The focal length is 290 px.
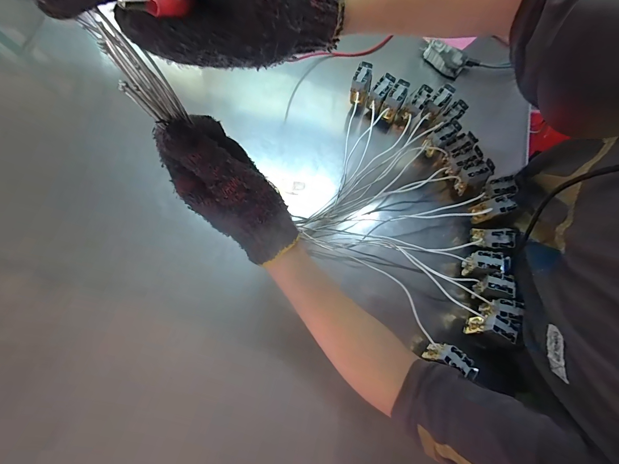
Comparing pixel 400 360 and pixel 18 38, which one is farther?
pixel 18 38

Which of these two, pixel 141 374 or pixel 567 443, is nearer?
pixel 567 443

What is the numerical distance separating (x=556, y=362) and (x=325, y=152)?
0.960 m

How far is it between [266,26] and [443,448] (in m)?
0.354

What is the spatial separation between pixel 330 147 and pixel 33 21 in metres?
1.882

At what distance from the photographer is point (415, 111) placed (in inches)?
17.21

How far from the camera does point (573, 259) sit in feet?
0.805

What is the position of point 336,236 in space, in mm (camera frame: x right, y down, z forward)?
(40, 6, 422)

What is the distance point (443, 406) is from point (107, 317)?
17.31 inches

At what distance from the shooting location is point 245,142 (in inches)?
40.13

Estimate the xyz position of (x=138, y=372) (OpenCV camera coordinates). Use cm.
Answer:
(-23.1, 19.0, 39.0)

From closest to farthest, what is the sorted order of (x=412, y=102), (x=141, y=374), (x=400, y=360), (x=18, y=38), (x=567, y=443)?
(x=567, y=443) → (x=400, y=360) → (x=141, y=374) → (x=412, y=102) → (x=18, y=38)

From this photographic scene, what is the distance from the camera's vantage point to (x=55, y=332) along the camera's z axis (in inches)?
15.57

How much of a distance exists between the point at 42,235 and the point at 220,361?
35.7 centimetres

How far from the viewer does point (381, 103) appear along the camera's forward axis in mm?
446

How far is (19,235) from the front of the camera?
0.466m

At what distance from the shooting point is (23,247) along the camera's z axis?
0.458m

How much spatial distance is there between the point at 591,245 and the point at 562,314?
6.1 centimetres

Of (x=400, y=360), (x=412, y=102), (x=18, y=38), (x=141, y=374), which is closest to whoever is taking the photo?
(x=400, y=360)

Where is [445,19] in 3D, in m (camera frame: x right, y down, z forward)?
(0.116, -0.181, 0.245)

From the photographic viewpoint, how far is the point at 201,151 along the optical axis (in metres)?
0.200

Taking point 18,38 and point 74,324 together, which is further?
point 18,38

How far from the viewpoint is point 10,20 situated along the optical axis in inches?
61.11
